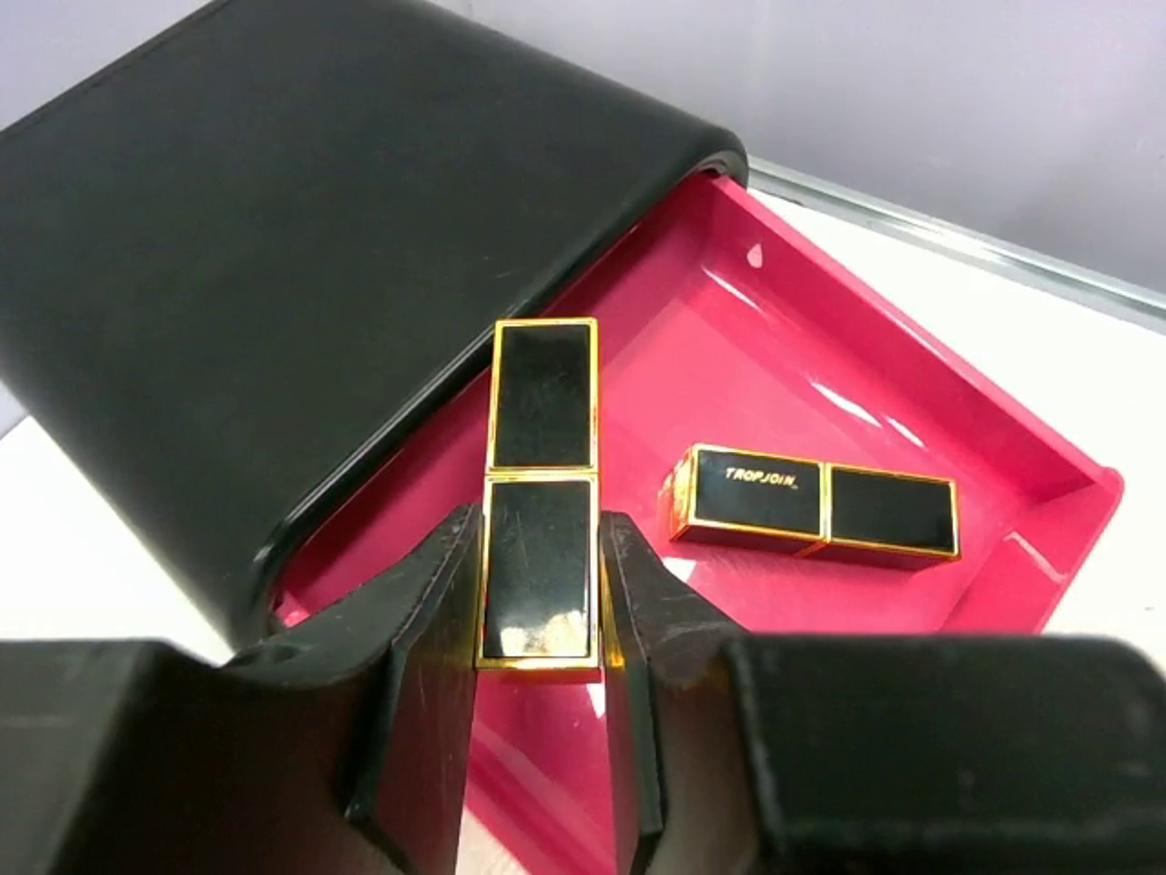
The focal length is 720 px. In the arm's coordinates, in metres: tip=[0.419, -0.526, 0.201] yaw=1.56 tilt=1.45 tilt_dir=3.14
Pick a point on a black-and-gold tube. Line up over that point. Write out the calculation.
Black-and-gold tube: at (542, 391)
Where the gripper would land: (543, 525)
Error right in the image ~ 0.001 m
Error up in the image ~ 0.022 m
Image right, in the arm's axes = (cos(yaw), sin(yaw)) = (cos(1.56), sin(1.56)) = (0.011, 1.000)
Image up, in the arm's axes = (-sin(yaw), cos(yaw)) = (-1.000, 0.011)
Move = error right * image right + error up * image up = 0.001 * (0.011, 1.000) + 0.022 * (-1.000, 0.011) = (-0.022, 0.001) m
New position = tip + move = (0.419, -0.526) + (-0.022, 0.001) = (0.397, -0.525) m
Distance to move = sqrt((-0.022)**2 + 0.001**2) = 0.022 m
Lined up to begin with (within 0.02 m)? 0.022 >= 0.02, so no
